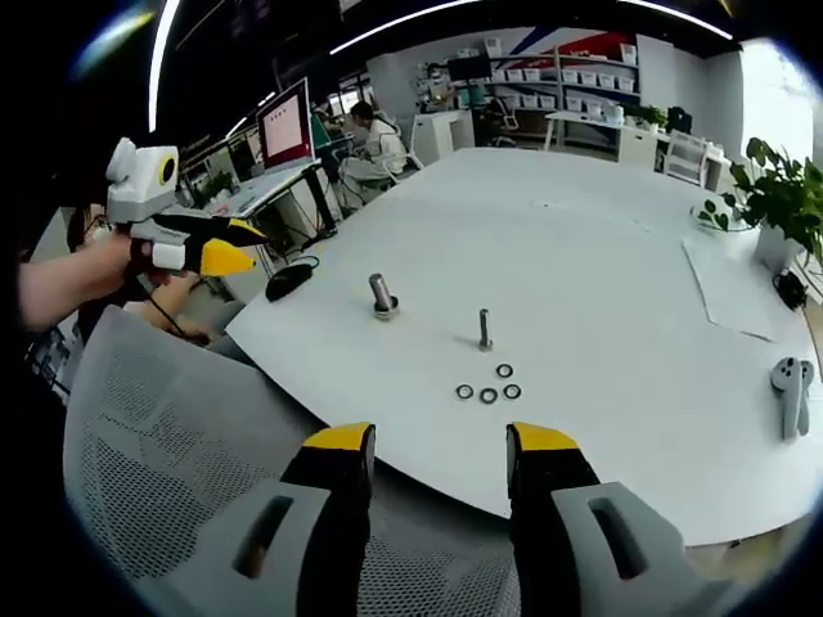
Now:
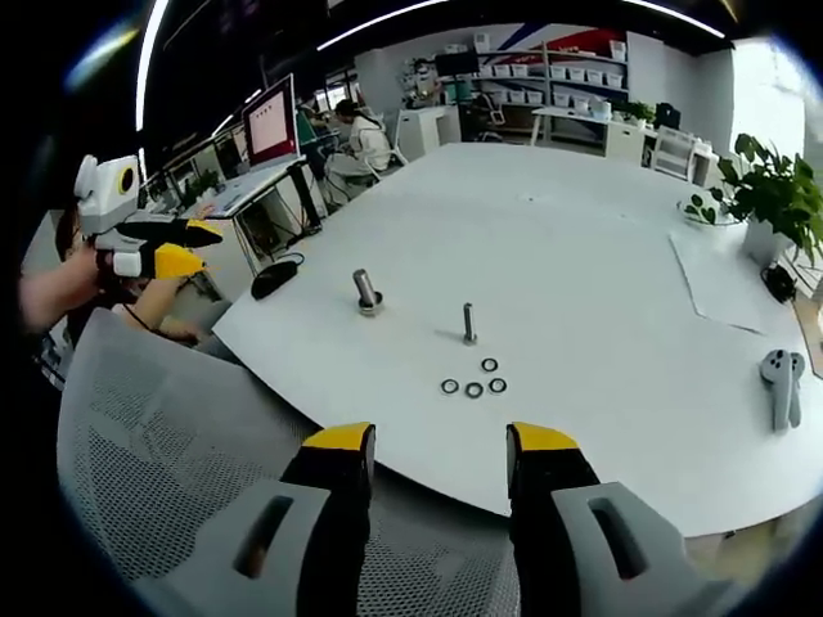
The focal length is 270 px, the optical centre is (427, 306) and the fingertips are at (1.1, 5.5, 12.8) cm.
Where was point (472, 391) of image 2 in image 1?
[486, 397]
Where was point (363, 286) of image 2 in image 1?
[379, 290]
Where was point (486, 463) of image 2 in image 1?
[488, 465]
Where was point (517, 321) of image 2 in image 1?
[532, 328]
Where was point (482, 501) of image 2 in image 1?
[484, 503]
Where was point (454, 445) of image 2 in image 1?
[466, 450]
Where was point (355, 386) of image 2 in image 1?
[369, 390]
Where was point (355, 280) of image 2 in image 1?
[371, 284]
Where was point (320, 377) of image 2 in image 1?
[335, 380]
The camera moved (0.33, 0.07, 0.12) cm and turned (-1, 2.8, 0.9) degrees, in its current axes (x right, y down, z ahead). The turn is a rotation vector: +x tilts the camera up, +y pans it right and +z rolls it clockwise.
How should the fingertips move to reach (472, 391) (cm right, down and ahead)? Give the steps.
Match in image 1: (486, 397)
Lens distortion: small
Corrected for the turn = (486, 397) rotated by (1, -2.8, -0.9) degrees = (473, 390)
Disparity in x = 473 - 472 = 1 px, too small to triangulate
Depth ≈ 27.3 cm
Right of the camera ≈ 4.7 cm
Down from the camera ≈ 9.0 cm
Offset = (right, down, depth) - fingertips = (4.7, 9.0, 27.3) - (1.1, 5.5, 12.8) = (3.6, 3.5, 14.5) cm
Between the fingers? no
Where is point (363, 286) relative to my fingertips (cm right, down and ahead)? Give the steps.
Match in image 1: (379, 290)
Lens distortion: small
Corrected for the turn = (379, 290) rotated by (1, -2.8, -0.9) degrees = (365, 286)
Disparity in x = 365 - 363 = 2 px, too small to triangulate
Depth ≈ 34.9 cm
Right of the camera ≈ -8.4 cm
Down from the camera ≈ -2.8 cm
Offset = (right, down, depth) - fingertips = (-8.4, -2.8, 34.9) - (1.1, 5.5, 12.8) = (-9.5, -8.3, 22.1) cm
Between the fingers? no
